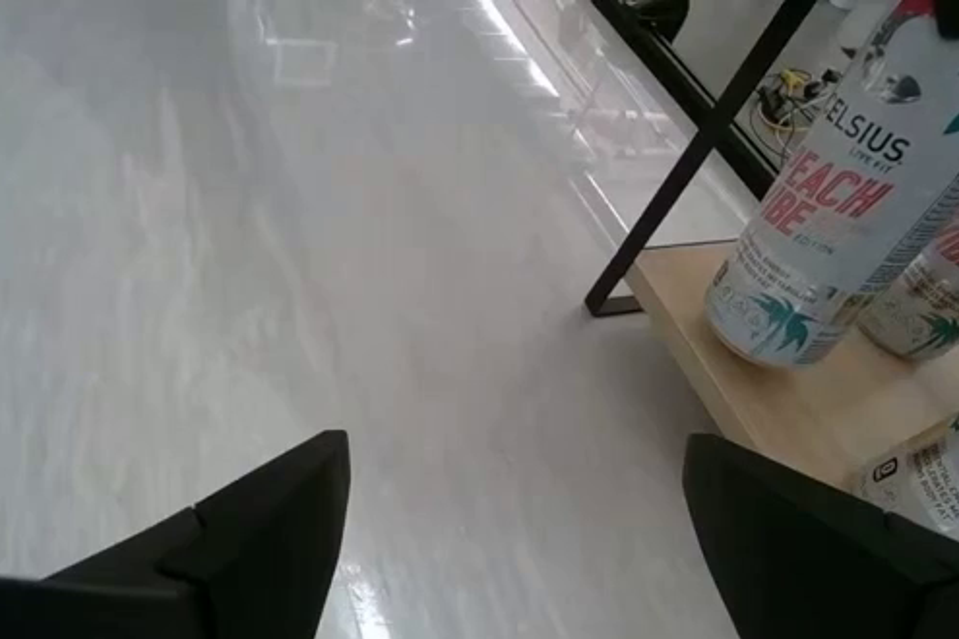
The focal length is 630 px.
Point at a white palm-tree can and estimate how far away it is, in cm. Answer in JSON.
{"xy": [940, 103], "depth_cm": 19.9}
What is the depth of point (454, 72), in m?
0.46
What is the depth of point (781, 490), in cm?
8.1
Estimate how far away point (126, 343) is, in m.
0.25
